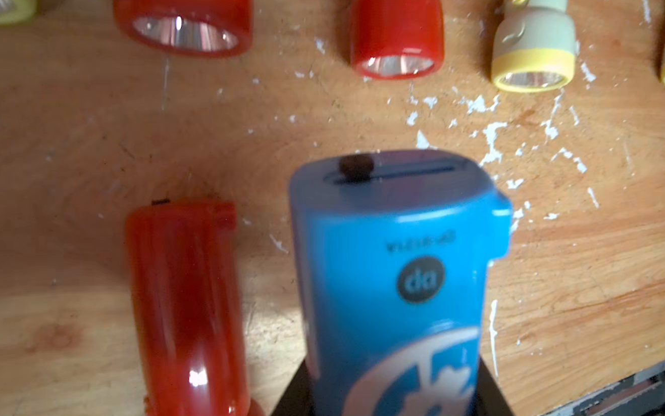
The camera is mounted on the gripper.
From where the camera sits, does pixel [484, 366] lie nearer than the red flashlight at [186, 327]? Yes
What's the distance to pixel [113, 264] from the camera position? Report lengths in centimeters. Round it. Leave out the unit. 17
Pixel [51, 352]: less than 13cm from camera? No
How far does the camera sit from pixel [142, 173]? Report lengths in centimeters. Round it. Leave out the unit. 16
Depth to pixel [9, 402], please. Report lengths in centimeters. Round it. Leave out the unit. 16
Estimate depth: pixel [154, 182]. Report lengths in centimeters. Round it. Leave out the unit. 16
